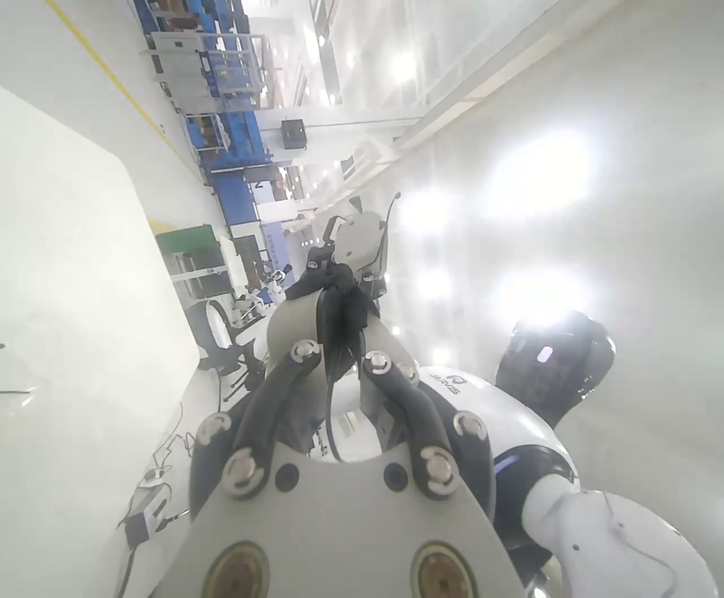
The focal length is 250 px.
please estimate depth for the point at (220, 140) 453.5 cm.
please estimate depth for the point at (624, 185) 294.9 cm.
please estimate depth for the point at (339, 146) 539.0 cm.
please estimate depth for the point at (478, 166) 426.0 cm.
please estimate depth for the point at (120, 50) 263.5 cm.
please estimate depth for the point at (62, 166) 43.0 cm.
